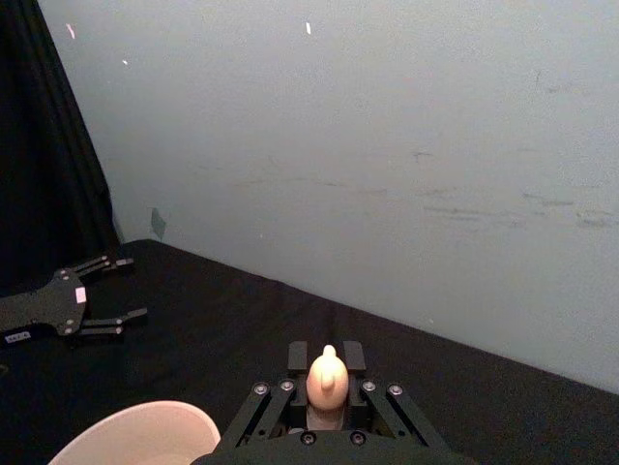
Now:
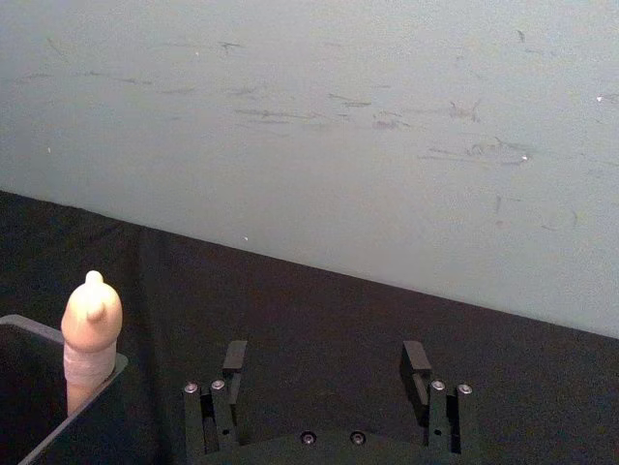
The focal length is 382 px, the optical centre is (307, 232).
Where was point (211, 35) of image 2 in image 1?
[404, 146]
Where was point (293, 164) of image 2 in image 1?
[484, 256]
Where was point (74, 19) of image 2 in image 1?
[290, 140]
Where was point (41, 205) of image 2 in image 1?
[253, 279]
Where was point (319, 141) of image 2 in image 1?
[513, 237]
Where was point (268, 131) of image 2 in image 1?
[458, 226]
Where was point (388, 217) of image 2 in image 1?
[597, 315]
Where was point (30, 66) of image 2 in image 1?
[254, 174]
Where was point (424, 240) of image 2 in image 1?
out of view
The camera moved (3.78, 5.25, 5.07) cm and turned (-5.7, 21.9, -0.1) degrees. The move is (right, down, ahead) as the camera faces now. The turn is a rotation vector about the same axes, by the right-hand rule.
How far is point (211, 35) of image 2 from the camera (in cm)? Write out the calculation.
Match in image 1: (404, 146)
Lens distortion: small
With the camera's turn undone = (404, 146) rotated by (5.7, -21.9, 0.1) degrees = (256, 107)
Shift in y = 107 - 35 = 72 px
Pixels from centre = 107 - 232 = -125 px
Depth = (focal length × move down - pixels from centre × move ahead) / shift = (382 × 5.25 - (-125) × 5.07) / 72 = (2005.5 - (-633.75)) / 72 = 2639.25 / 72 = 36.7 cm
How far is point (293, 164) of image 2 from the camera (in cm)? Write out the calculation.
Match in image 1: (484, 256)
Lens distortion: small
With the camera's turn undone = (484, 256) rotated by (5.7, -21.9, 0.1) degrees = (327, 217)
Shift in y = 217 - 164 = 53 px
Pixels from centre = 217 - 232 = -15 px
Depth = (focal length × move down - pixels from centre × move ahead) / shift = (382 × 5.25 - (-15) × 5.07) / 53 = (2005.5 - (-76.05)) / 53 = 2081.55 / 53 = 39.3 cm
